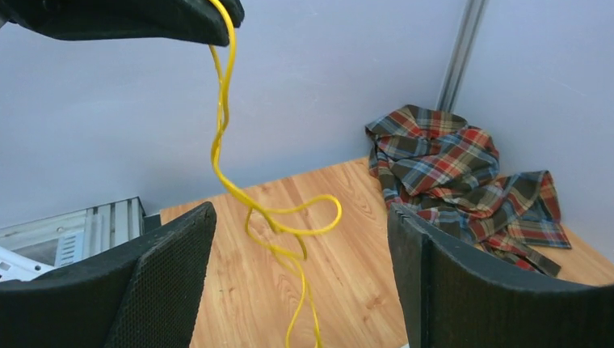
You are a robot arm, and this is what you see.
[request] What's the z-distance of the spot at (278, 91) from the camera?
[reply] Around 0.667 m.
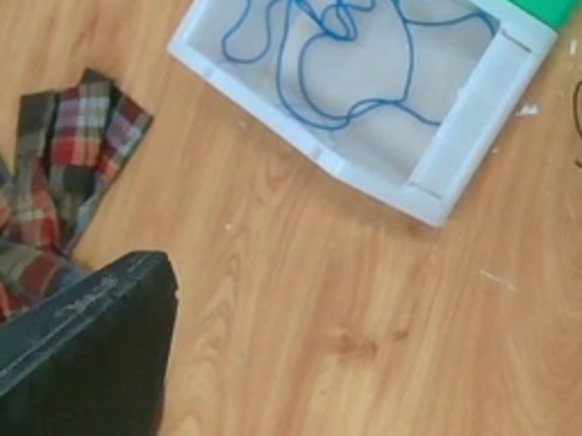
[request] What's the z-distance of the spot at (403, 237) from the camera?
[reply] Around 0.558 m.
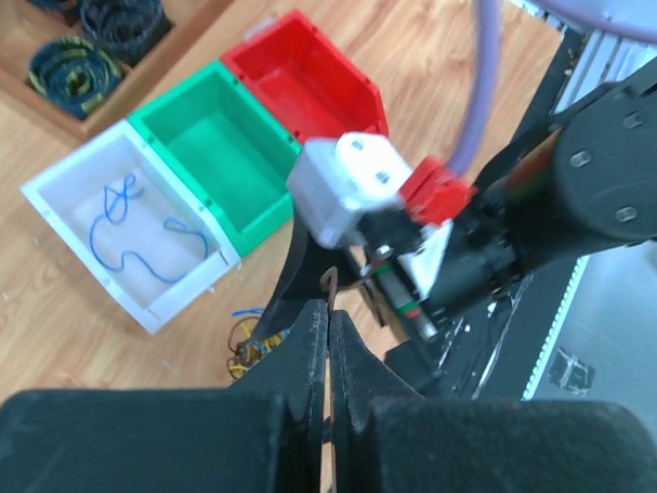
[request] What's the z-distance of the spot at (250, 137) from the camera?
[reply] Around 0.562 m.
